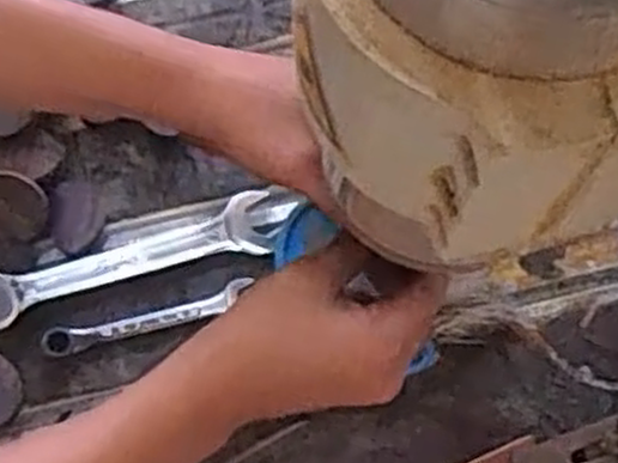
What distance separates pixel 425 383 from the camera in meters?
0.557

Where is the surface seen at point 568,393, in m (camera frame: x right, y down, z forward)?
(0.156, 0.097, 0.561)

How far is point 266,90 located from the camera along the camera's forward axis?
430 mm

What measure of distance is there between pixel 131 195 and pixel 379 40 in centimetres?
39.5

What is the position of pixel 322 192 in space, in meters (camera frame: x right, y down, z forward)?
(0.006, -0.017, 0.432)

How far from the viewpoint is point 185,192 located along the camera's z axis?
0.602 m

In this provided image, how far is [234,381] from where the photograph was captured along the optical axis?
1.421ft

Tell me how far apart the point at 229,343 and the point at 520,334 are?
21.1 centimetres

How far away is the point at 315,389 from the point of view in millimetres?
433

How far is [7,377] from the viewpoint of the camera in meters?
0.559

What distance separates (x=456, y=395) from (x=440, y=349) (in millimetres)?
29

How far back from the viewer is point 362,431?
551mm

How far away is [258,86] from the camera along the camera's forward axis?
1.415 ft

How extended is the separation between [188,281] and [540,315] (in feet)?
0.706

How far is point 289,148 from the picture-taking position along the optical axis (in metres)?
0.431

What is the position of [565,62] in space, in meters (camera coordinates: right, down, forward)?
(0.058, -0.038, 0.216)

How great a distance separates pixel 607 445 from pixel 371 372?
0.179 metres
